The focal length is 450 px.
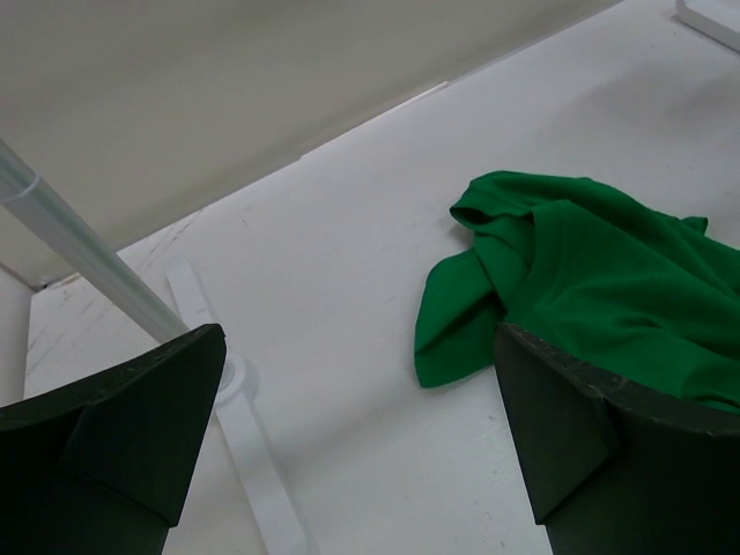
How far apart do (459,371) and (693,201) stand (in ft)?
0.932

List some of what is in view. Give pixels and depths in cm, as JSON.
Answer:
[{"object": "t-shirt", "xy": [578, 278], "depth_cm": 34.5}]

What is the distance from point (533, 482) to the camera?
4.50 inches

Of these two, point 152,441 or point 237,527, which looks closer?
point 152,441

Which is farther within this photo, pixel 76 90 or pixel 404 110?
pixel 404 110

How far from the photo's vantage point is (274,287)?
492 millimetres

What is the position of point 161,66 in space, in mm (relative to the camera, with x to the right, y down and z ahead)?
(-233, -239, 493)

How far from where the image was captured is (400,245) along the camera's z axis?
485 mm

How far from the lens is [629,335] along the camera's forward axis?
312mm

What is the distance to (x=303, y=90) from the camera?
22.86 inches

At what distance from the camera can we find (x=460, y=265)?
42.0cm

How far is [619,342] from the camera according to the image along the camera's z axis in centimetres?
31.3

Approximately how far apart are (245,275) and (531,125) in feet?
1.261

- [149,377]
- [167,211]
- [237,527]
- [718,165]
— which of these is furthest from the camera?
[167,211]

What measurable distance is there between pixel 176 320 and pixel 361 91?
421 mm

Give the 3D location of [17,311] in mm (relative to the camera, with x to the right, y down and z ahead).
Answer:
(-442, 34, 557)

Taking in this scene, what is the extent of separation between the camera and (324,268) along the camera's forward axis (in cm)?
49.1

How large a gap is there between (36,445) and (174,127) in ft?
1.820
